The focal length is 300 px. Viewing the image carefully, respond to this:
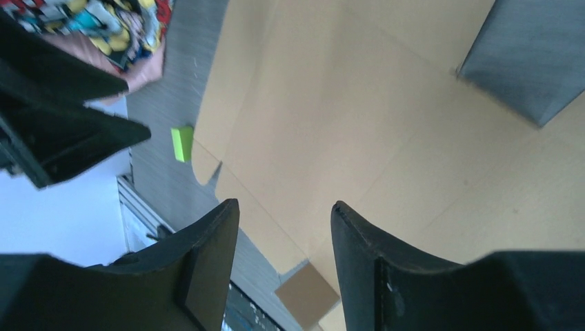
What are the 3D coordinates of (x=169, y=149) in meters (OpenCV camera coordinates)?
(-0.213, -0.036, 0.532)

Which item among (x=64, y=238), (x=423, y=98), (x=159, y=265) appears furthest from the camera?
(x=64, y=238)

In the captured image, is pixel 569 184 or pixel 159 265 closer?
pixel 159 265

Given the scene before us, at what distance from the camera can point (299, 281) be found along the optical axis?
35.0 centimetres

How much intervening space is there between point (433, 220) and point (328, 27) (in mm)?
193

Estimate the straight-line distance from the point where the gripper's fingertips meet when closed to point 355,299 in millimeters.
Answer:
65

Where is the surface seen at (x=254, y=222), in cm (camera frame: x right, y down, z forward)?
(-4.8, 7.4, 41.8)

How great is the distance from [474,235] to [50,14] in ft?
1.977

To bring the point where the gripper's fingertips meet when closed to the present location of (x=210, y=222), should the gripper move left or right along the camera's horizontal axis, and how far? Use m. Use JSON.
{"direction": "left", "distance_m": 0.025}

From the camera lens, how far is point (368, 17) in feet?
0.796

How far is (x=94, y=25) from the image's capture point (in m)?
0.466

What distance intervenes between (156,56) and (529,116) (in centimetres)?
47.0

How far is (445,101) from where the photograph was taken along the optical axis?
0.222 metres

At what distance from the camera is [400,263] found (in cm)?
6.9

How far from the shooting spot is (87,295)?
0.140 feet

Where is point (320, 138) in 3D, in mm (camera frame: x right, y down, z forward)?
(32, -31, 307)

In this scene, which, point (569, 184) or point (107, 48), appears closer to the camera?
point (569, 184)

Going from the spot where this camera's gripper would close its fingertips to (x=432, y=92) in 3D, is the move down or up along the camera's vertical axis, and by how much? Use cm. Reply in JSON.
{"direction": "up", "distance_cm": 7.7}

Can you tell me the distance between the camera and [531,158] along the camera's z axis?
0.197 meters

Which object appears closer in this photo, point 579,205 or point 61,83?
point 579,205

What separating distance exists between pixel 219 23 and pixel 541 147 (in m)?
0.342

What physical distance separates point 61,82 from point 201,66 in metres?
0.188

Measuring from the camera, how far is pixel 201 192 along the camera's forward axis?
1.634 feet

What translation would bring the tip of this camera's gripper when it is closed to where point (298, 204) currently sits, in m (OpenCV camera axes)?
(0.014, 0.023, 0.204)

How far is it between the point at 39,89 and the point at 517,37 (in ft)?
0.977

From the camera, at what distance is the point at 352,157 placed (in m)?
0.288

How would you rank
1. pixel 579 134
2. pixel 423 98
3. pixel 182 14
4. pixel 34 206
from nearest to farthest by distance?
pixel 579 134 → pixel 423 98 → pixel 182 14 → pixel 34 206
